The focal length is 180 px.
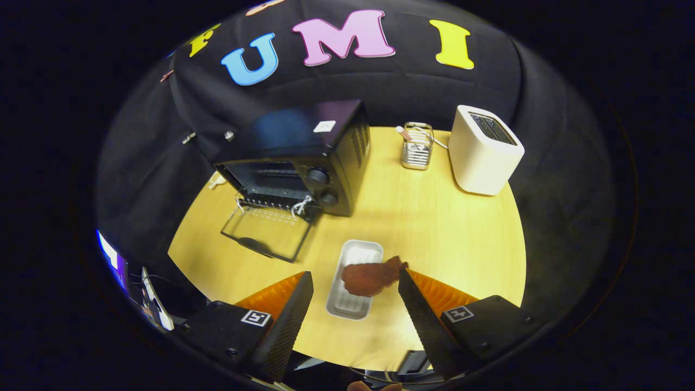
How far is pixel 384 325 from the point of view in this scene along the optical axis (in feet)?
0.757

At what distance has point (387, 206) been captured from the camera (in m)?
0.384

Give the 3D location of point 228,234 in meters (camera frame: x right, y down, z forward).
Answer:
(-0.369, 0.107, 0.427)

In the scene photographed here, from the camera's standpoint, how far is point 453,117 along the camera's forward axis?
561 mm

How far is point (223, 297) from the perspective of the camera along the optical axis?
0.305m

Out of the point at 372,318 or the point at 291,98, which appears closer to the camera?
the point at 372,318

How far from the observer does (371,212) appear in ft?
1.258

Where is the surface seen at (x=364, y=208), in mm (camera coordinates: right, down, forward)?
(27, 15, 392)

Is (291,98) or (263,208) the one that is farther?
(291,98)

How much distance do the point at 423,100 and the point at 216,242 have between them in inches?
36.19

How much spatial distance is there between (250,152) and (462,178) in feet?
1.476

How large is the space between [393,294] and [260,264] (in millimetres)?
298

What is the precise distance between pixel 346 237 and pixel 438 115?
643 millimetres

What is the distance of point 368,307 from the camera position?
0.252m

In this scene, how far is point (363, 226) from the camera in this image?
0.365 meters

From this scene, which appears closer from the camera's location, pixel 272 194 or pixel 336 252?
pixel 336 252

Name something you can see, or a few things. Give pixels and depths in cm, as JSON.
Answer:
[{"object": "food", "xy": [372, 277], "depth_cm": 26.2}, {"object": "tray", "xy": [355, 258], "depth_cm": 31.1}, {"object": "toaster oven", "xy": [304, 157], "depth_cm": 25.2}, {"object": "round wooden table", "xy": [461, 228], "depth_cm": 31.1}]

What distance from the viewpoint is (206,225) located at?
1.579 ft
